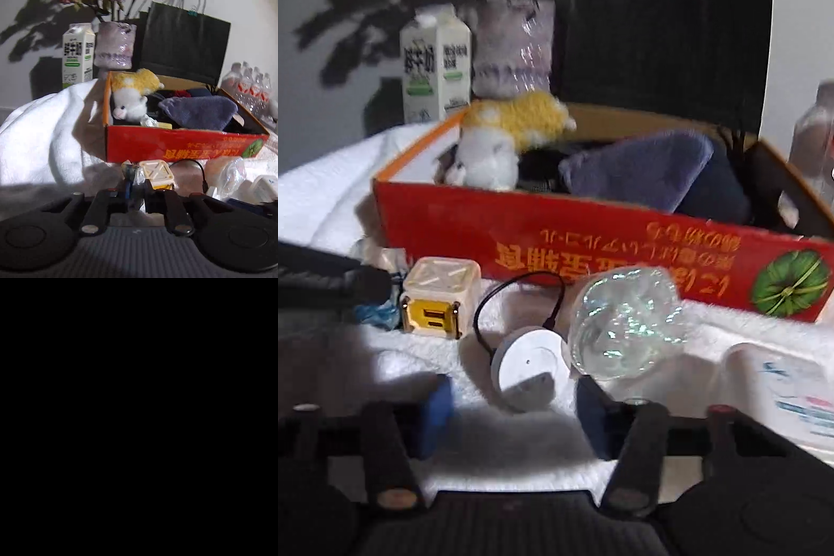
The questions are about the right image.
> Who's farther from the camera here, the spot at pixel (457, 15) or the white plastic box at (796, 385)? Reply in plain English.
The farther one is the spot at pixel (457, 15).
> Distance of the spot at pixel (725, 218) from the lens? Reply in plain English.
About 0.292m from the camera.
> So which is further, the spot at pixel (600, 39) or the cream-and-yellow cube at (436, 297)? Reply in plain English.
The more distant is the spot at pixel (600, 39).
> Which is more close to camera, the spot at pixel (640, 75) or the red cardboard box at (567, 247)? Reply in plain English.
The red cardboard box at (567, 247) is closer.
